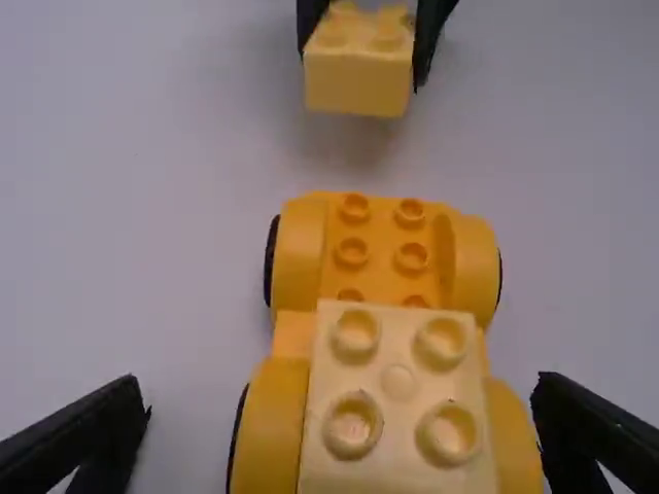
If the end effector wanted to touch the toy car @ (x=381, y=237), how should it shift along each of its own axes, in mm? right by 12, then up by 25, then forward by 36
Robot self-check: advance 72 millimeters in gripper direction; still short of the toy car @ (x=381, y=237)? No
